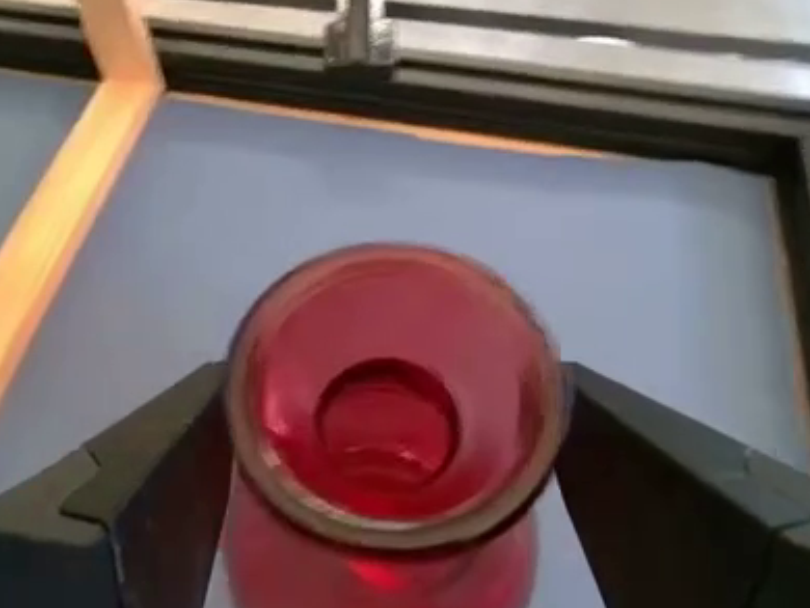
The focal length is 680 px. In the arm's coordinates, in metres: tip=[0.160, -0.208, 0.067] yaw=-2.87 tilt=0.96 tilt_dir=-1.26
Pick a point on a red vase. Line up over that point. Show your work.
Red vase: pixel (389, 416)
Spot straight below the gripper: (391, 399)
Error right in the picture ~ -0.001 m
Error up in the picture ~ -0.002 m
Picture right, in the arm's axes = (cos(yaw), sin(yaw)) = (cos(-2.87), sin(-2.87)) = (-0.963, -0.268)
Picture up, in the arm's axes = (-sin(yaw), cos(yaw)) = (0.268, -0.963)
Move = error right * picture right + error up * picture up = -0.001 * (-0.963, -0.268) + (-0.002) * (0.268, -0.963) = (0.000, 0.002) m
New position = tip + move = (0.160, -0.208) + (0.000, 0.002) = (0.160, -0.206) m
Distance to move = sqrt(0.000**2 + 0.002**2) = 0.002 m
Lined up to begin with (within 0.02 m)? 0.002 < 0.02, so yes
